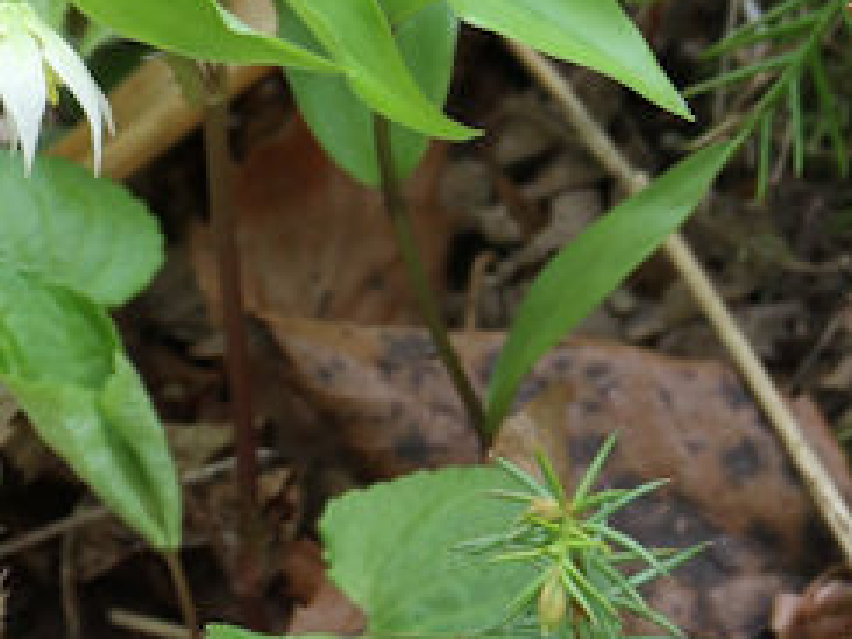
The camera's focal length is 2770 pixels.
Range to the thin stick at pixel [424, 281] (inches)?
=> 15.3
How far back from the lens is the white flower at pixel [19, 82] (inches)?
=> 13.5
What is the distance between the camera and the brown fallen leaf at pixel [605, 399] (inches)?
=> 16.2
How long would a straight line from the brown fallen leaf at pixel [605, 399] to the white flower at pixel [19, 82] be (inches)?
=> 4.7
